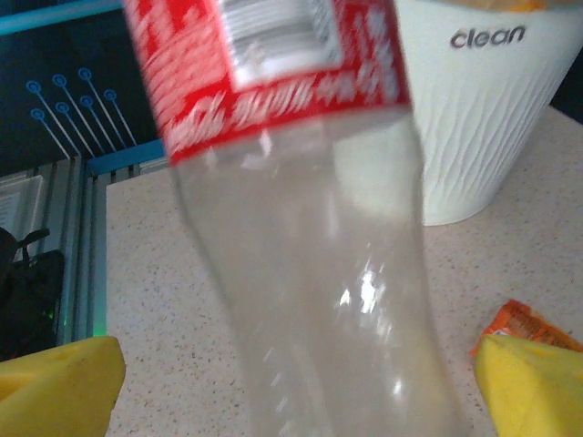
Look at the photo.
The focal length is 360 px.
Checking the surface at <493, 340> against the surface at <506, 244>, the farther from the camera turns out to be the surface at <506, 244>.
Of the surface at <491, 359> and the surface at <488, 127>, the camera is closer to the surface at <491, 359>.
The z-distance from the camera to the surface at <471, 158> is 33.7 centimetres.
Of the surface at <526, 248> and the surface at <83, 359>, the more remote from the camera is the surface at <526, 248>.
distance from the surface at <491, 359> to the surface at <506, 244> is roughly 37.2 centimetres
